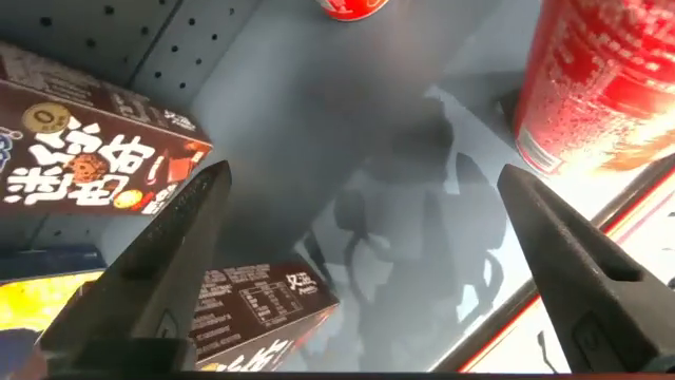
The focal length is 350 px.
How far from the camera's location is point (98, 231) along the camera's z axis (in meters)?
0.333

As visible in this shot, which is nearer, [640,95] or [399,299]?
[640,95]

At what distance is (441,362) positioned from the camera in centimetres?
20.7

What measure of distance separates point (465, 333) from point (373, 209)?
0.305 ft

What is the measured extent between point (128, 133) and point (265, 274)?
0.447ft

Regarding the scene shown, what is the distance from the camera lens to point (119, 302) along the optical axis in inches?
2.77

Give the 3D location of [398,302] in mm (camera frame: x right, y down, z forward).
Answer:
(38, 70, 220)

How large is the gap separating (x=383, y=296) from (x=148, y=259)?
169 millimetres

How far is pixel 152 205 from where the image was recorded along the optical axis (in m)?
0.299

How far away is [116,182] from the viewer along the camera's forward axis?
255 mm

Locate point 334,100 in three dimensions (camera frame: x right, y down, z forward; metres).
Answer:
(-0.002, -0.066, 0.250)

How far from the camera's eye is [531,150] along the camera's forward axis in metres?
0.170

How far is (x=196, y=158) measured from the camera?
29.0 cm

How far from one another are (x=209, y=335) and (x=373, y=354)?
0.124 metres

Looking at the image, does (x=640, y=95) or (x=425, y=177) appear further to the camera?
(x=425, y=177)

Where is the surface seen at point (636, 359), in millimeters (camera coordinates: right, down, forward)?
(58, 33, 66)

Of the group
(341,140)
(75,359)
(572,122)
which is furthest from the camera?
(341,140)

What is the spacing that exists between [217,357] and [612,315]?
0.422 feet

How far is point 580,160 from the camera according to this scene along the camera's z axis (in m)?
0.146

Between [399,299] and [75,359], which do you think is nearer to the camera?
[75,359]

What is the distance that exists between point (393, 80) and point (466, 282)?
13.8 cm

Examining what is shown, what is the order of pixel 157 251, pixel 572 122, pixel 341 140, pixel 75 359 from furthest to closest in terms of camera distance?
pixel 341 140 > pixel 572 122 > pixel 157 251 > pixel 75 359

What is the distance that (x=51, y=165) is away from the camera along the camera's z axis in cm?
21.2
